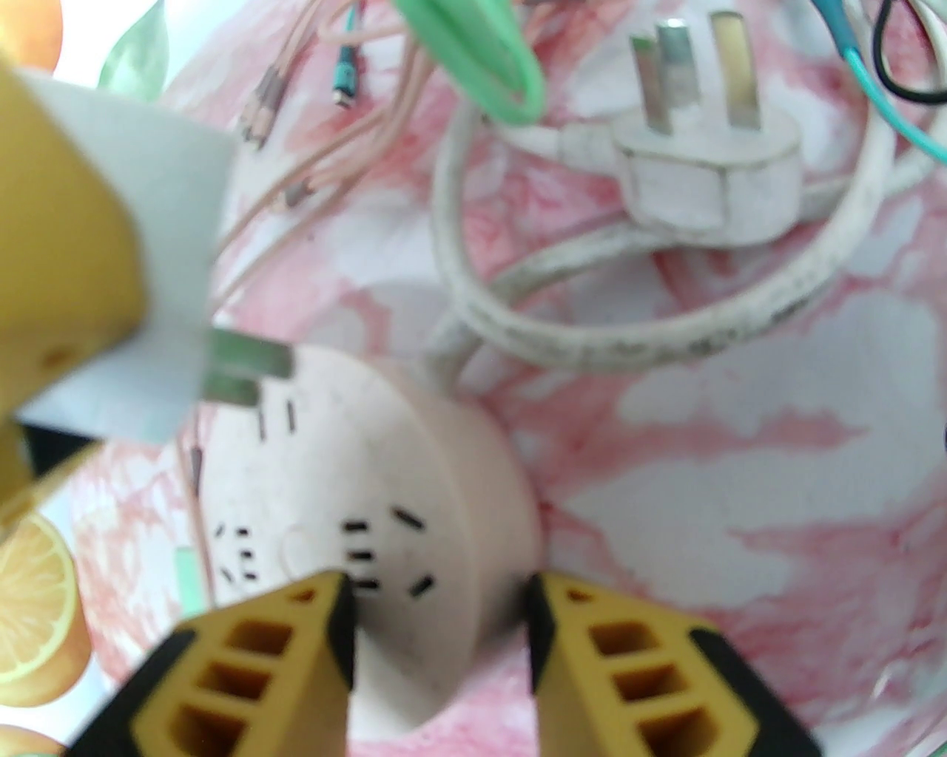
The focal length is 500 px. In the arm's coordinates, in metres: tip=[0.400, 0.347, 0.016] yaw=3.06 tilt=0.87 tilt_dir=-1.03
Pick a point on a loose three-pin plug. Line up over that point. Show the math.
Loose three-pin plug: pixel (703, 163)
Spot straight below the gripper: (455, 604)
Offset right in the picture ≈ 0.055 m
Offset up in the picture ≈ 0.070 m
Picture right, in the arm's axes = (cos(yaw), sin(yaw)) = (cos(3.06), sin(3.06)) = (-0.997, 0.082)
Picture up, in the arm's axes = (-sin(yaw), cos(yaw)) = (-0.082, -0.997)
Move = offset right × picture right + offset up × picture up = 0.055 × (-0.997, 0.082) + 0.070 × (-0.082, -0.997) = (-0.061, -0.065) m
New position = tip + move = (0.400, 0.347) + (-0.061, -0.065) = (0.339, 0.282) m
Distance to move = √((-0.061)² + (-0.065)²) = 0.089 m
Already lined up (within 0.02 m)? 0.089 ≥ 0.02, so no
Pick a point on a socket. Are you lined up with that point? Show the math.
Socket: pixel (385, 473)
Spot straight below the gripper: (455, 604)
Offset right in the picture ≈ -0.010 m
Offset up in the picture ≈ 0.027 m
Picture right, in the arm's axes = (cos(yaw), sin(yaw)) = (cos(3.06), sin(3.06)) = (-0.997, 0.082)
Picture up, in the arm's axes = (-sin(yaw), cos(yaw)) = (-0.082, -0.997)
Move = offset right × picture right + offset up × picture up = -0.010 × (-0.997, 0.082) + 0.027 × (-0.082, -0.997) = (0.008, -0.028) m
New position = tip + move = (0.400, 0.347) + (0.008, -0.028) = (0.408, 0.319) m
Distance to move = √(0.008² + (-0.028)²) = 0.029 m
Lined up (within 0.02 m)? 0.029 ≥ 0.02, so no
